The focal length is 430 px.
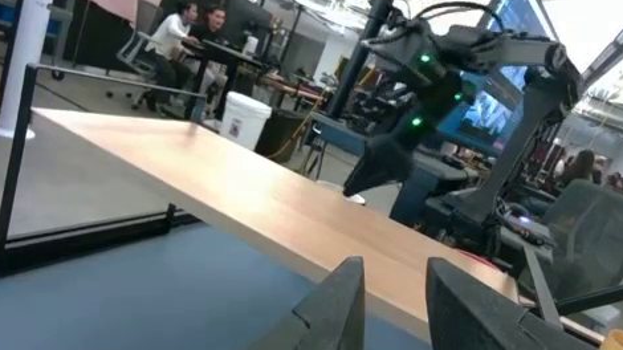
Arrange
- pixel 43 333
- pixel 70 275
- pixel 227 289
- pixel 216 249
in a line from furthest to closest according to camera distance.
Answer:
pixel 216 249 → pixel 227 289 → pixel 70 275 → pixel 43 333

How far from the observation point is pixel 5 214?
0.387m

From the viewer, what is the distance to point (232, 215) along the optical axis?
29.7 centimetres

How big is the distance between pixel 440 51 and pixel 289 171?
0.230 m

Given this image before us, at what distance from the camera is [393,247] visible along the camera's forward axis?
355 mm

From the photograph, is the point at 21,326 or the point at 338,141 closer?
the point at 21,326

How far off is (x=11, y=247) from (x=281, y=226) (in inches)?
10.16

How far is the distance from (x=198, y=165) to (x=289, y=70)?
3876mm

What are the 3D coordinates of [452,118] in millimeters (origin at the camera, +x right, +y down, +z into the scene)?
(339, -135, 1008)

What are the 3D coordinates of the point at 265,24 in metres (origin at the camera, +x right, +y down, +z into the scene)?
(-0.382, -1.295, 3.849)

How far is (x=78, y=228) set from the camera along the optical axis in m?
0.468

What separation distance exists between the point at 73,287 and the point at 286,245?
0.240 m

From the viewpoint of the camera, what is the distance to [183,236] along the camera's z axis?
0.571 m

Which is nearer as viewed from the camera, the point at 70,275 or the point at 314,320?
the point at 314,320

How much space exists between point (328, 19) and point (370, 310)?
12.875 feet

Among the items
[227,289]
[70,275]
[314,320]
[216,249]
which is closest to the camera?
[314,320]

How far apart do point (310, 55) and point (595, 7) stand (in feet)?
7.540

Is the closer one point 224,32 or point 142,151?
point 142,151

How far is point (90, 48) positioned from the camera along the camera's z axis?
166.85 inches

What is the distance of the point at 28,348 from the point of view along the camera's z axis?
322 mm

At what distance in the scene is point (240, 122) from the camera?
375.9cm

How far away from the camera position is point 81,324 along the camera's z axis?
362 millimetres

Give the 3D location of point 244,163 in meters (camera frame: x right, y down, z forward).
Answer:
(-0.066, -0.011, 0.441)
